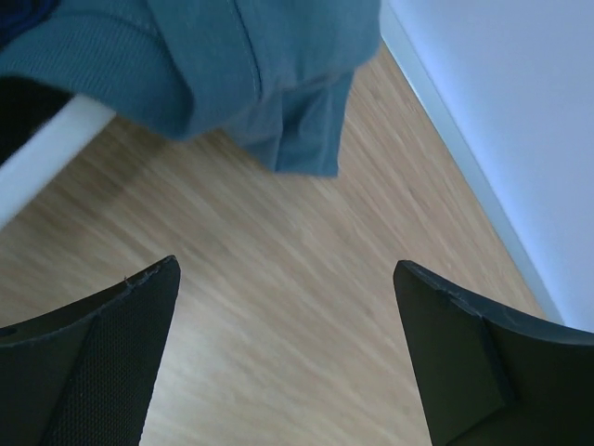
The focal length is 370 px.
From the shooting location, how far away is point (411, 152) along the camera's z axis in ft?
0.936

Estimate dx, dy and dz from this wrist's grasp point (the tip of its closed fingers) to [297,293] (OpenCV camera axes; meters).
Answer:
(0.003, 0.028, 0.097)

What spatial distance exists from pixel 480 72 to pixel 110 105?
267mm

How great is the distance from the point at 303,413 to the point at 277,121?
0.206 metres

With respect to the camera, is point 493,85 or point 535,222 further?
point 535,222

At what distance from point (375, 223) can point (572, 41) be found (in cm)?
16.1

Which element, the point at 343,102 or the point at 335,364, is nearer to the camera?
the point at 343,102

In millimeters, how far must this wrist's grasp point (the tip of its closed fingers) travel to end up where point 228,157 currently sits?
92

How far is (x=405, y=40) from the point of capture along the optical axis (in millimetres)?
268

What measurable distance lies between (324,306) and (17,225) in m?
0.184

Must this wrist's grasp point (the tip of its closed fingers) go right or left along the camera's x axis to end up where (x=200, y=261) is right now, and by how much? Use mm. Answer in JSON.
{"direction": "left", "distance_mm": 52}

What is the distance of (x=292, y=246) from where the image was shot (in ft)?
0.788

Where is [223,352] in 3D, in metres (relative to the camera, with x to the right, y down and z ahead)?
(-0.046, 0.078, 0.223)

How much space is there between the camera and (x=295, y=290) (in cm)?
24.5

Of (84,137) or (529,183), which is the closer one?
(84,137)

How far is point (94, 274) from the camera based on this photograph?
0.182 meters

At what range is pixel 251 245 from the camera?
22.5 centimetres

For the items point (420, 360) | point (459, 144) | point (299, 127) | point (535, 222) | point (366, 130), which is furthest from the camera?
point (535, 222)

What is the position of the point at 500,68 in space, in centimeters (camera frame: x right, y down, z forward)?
(14.3, -11.0, 25.4)

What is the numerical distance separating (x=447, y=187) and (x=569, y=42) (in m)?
0.128

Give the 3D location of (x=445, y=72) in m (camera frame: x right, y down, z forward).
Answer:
(0.114, -0.119, 0.281)

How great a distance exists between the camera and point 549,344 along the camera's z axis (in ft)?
0.210

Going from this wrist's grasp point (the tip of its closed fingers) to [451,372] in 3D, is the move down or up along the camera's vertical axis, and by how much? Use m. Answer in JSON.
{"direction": "down", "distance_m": 0.023}

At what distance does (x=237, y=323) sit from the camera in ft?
0.741

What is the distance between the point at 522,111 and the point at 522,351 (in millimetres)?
259

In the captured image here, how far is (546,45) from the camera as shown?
22.4cm

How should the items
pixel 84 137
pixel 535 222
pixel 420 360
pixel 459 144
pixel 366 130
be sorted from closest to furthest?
pixel 84 137 → pixel 420 360 → pixel 366 130 → pixel 459 144 → pixel 535 222
